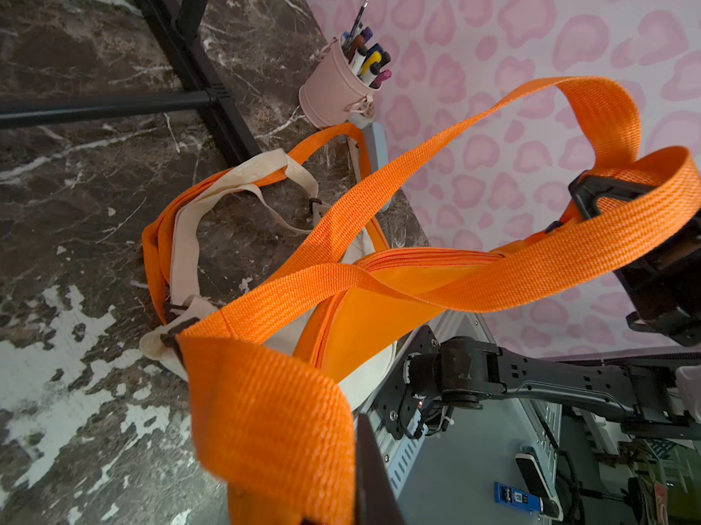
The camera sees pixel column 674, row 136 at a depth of 44.7 cm.
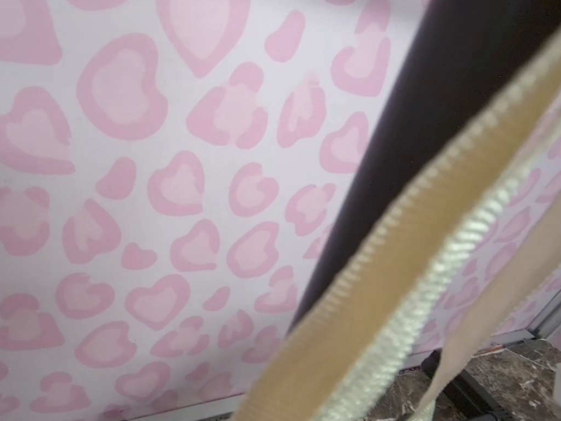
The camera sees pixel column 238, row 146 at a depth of 34.0 cm.
